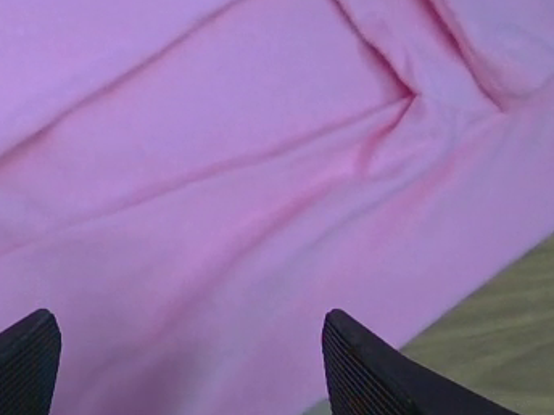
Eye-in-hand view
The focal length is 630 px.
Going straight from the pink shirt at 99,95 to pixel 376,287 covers 118 millimeters.
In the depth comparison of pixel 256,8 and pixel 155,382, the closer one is pixel 155,382.
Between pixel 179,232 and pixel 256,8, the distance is 89 millimeters.
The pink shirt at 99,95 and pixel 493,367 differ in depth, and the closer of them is the pink shirt at 99,95.
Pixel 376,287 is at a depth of 232 millimeters.
